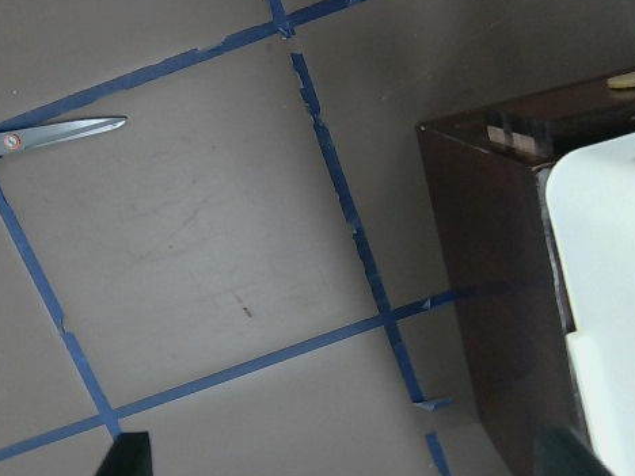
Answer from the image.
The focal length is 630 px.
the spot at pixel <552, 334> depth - 29.3 cm
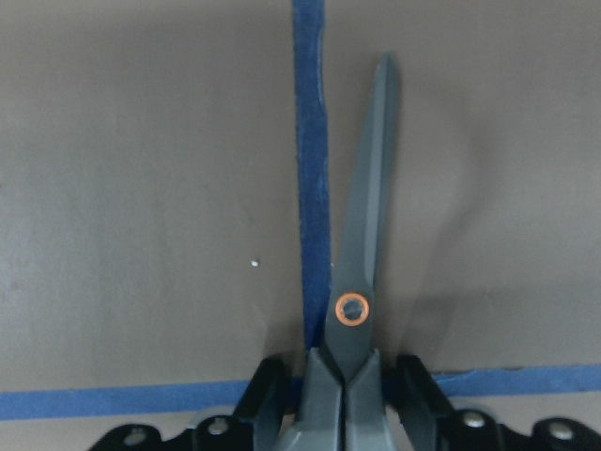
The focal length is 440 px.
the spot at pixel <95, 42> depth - 13.6 cm
